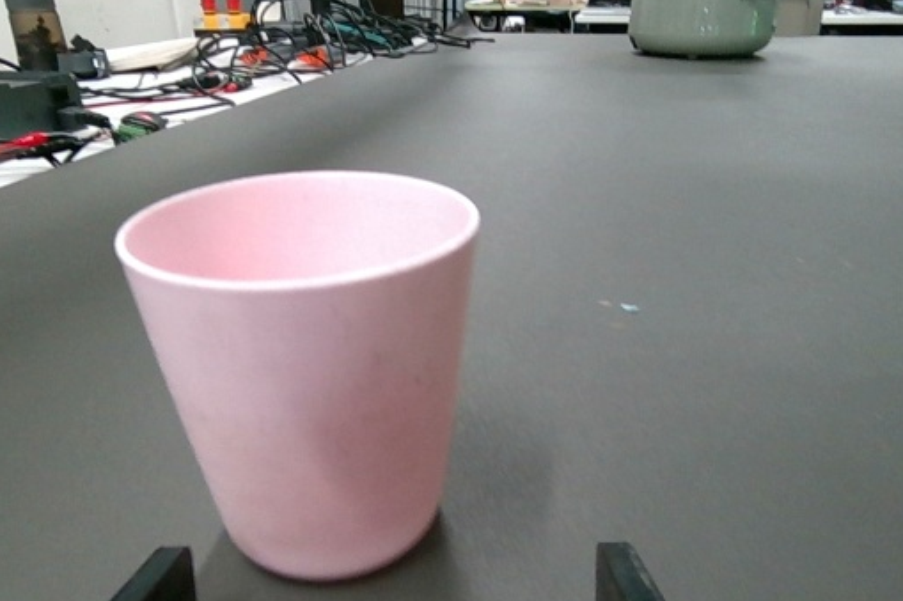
Teleop here, how wide is the pink cup at column 300, row 296 so I can set the jaws?
Answer:
About 6.1 centimeters
Length of the pink cup at column 300, row 296 (longest side)?
Answer:
About 10.0 centimeters
How far does the pink cup at column 300, row 296 lie from the point of view of this shot?
Answer:
About 11.7 centimeters
